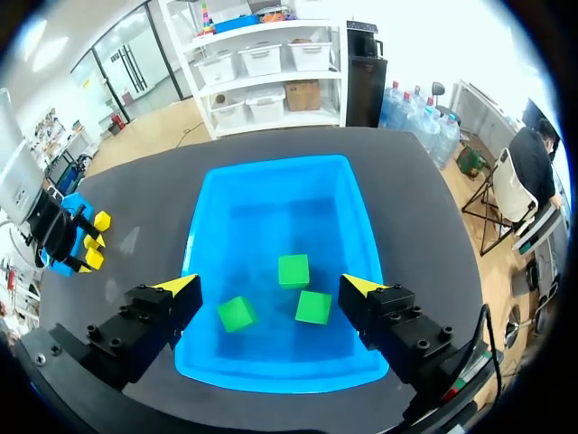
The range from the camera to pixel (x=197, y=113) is 2.120 meters.
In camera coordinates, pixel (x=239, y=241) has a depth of 0.240 meters.
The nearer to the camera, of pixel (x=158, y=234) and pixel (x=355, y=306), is pixel (x=355, y=306).
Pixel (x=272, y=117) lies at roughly 1.379 meters from the camera.
